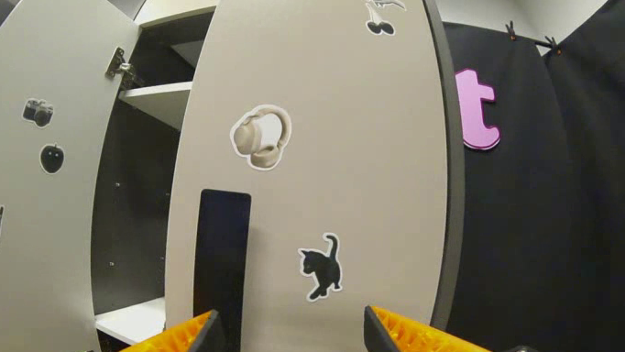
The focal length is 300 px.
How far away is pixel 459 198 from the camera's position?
0.260 metres

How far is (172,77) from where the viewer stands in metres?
0.541

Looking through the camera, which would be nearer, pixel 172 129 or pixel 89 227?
pixel 89 227

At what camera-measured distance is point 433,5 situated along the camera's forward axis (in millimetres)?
309

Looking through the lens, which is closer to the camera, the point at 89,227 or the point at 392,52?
the point at 392,52

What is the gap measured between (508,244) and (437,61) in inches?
23.22

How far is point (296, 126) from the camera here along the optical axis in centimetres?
24.1

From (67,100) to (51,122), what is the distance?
0.045 meters

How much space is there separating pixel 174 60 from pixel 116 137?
24.5 cm

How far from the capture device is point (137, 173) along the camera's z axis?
47.7 centimetres

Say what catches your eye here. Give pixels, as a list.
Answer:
- handle (222, 268)

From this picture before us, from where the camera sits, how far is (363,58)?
0.267 m

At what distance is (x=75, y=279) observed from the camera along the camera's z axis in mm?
307

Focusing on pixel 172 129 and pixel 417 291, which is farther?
pixel 172 129

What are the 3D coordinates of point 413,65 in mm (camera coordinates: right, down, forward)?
(111, -134, 281)

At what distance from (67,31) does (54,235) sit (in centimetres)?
33.5

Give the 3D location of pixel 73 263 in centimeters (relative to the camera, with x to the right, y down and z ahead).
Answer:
(-35.5, 15.2, 31.0)

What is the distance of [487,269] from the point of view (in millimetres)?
607
